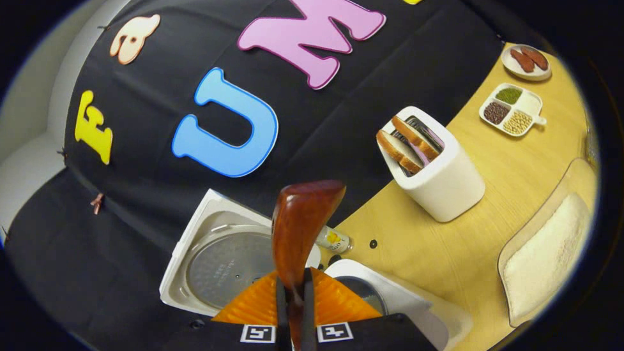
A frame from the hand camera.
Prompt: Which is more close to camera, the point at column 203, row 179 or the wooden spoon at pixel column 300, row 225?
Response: the wooden spoon at pixel column 300, row 225

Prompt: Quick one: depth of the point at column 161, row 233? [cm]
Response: 60cm

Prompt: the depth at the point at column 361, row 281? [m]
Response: 0.25m

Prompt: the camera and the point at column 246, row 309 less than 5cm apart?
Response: no

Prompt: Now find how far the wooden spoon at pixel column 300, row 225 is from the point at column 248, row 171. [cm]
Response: 55cm

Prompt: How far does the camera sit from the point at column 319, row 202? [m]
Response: 0.09m

